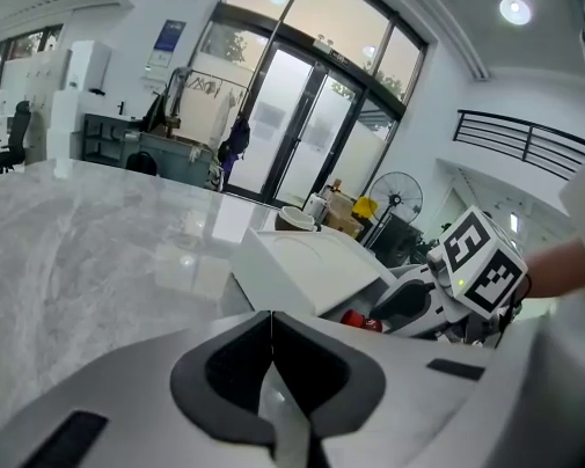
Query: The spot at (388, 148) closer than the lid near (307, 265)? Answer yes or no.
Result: No.
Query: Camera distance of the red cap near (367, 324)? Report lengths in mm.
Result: ~218 mm.
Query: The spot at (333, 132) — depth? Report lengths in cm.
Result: ~265.3 cm.
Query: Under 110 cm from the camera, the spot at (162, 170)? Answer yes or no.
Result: No.
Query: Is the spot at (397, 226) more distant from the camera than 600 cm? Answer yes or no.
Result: No.
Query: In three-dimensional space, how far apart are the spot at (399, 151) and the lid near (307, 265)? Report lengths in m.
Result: ~3.554 m.
